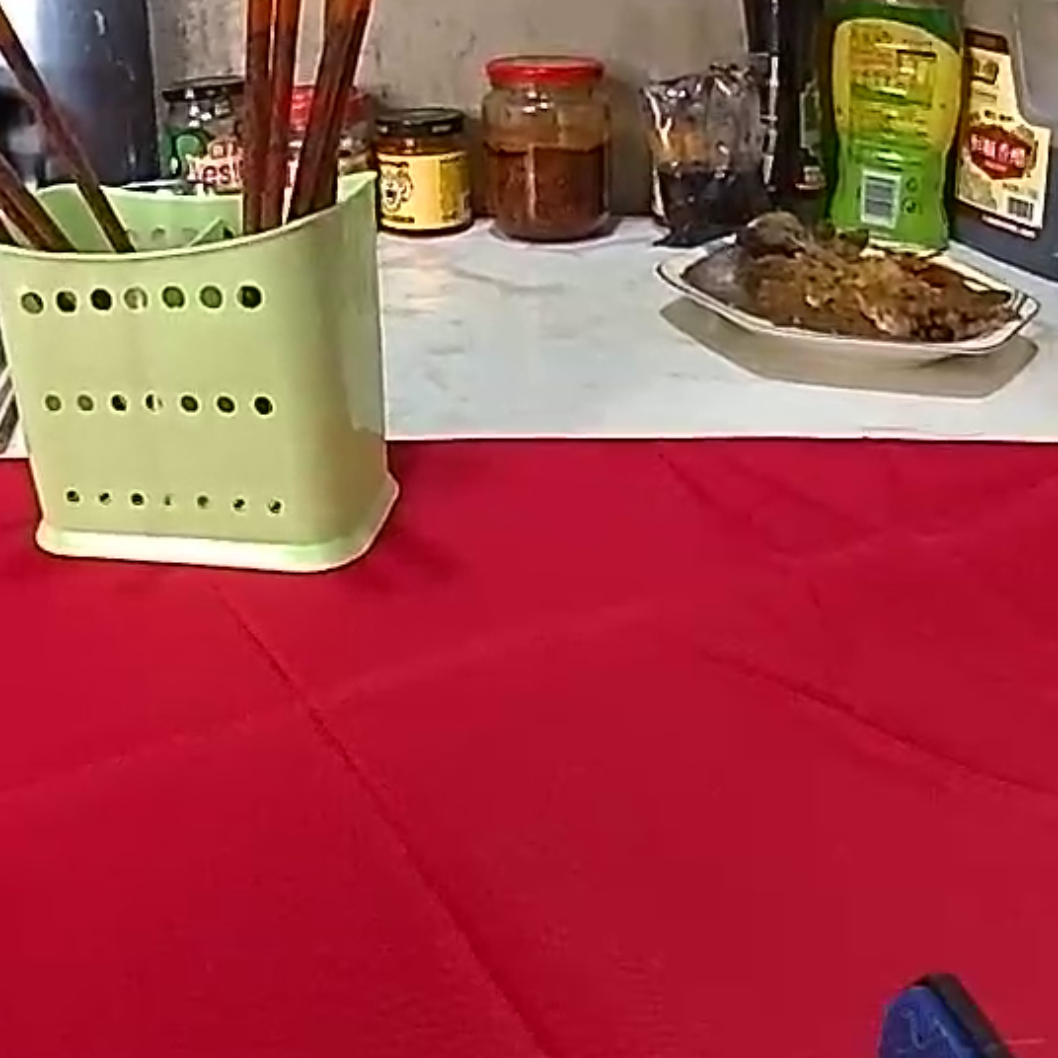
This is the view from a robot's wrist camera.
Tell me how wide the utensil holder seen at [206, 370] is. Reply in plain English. roughly 5.5 in
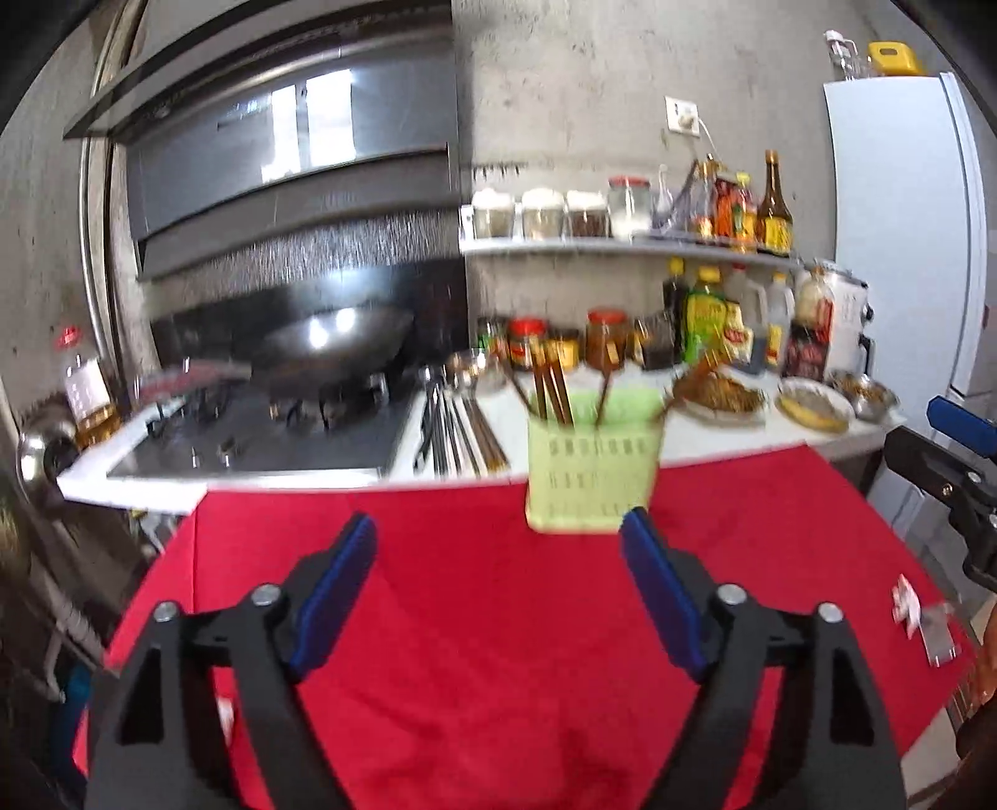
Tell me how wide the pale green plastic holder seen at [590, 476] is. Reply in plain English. roughly 5.2 in
